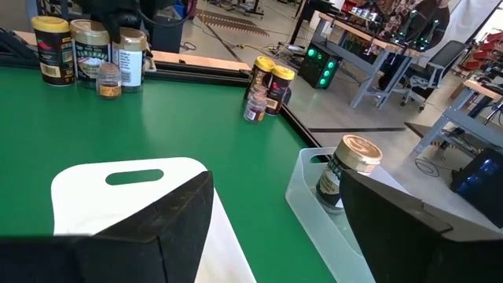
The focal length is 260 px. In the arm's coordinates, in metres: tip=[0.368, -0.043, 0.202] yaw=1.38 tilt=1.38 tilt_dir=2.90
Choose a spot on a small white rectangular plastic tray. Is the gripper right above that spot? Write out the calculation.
Small white rectangular plastic tray: pixel (327, 228)
Spot straight below the gripper: below the image
Offset right in the image ≈ 0.131 m
Offset up in the image ≈ 0.127 m
Image right, in the arm's axes = (cos(yaw), sin(yaw)) = (cos(1.38), sin(1.38)) = (0.190, 0.982)
Image up, in the arm's axes = (-sin(yaw), cos(yaw)) = (-0.982, 0.190)
Move = offset right * image right + offset up * image up = 0.131 * (0.190, 0.982) + 0.127 * (-0.982, 0.190) = (-0.100, 0.153) m
Target = tip + move = (0.368, -0.043) + (-0.100, 0.153) = (0.268, 0.110) m
Distance to move = sqrt((-0.100)^2 + 0.153^2) = 0.183 m
Lined up (within 0.02 m)? 0.183 >= 0.02, so no
